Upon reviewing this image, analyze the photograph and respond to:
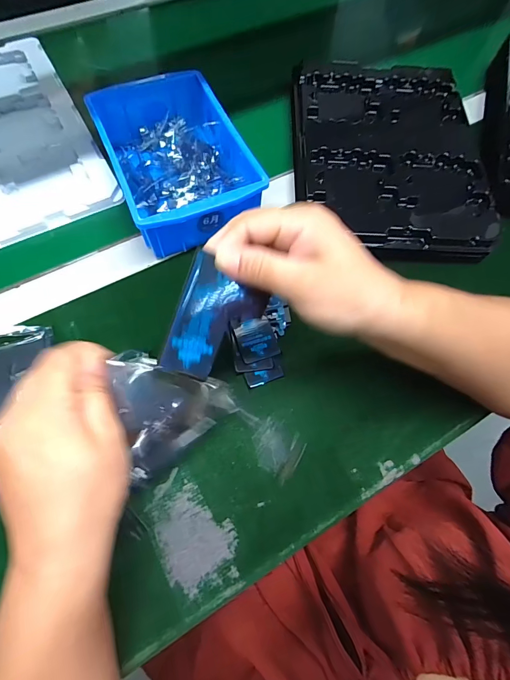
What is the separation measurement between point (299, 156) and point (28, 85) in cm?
36.8

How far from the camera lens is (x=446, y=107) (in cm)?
45.2

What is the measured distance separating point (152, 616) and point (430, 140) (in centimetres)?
55.3

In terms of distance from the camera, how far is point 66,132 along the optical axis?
16.80 inches

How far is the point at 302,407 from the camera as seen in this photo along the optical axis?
1.038 feet

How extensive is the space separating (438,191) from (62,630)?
0.521 m

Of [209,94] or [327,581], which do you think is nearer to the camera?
[327,581]

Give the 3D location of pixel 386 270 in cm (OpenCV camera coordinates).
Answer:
(7.9, -4.2, 21.2)

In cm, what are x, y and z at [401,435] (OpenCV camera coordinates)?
(12.9, 8.4, 30.8)

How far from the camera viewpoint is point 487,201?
1.273 feet

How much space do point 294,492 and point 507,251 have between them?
15.35 inches

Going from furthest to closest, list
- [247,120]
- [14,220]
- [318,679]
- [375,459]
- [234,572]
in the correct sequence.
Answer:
1. [247,120]
2. [14,220]
3. [375,459]
4. [234,572]
5. [318,679]

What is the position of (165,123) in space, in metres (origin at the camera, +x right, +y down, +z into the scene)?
(-0.108, -0.262, 0.423)

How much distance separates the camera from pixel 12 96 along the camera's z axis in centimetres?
45.0

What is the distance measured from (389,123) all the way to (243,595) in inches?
21.10

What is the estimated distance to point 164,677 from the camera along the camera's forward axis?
43.6 cm

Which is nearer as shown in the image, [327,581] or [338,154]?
[327,581]

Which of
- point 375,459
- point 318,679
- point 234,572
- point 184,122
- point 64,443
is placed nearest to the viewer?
point 64,443

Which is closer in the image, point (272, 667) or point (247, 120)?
point (272, 667)

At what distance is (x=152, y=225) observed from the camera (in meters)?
0.315

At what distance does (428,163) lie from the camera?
1.351 ft

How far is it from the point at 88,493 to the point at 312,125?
1.606 feet

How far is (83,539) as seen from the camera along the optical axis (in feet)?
0.582
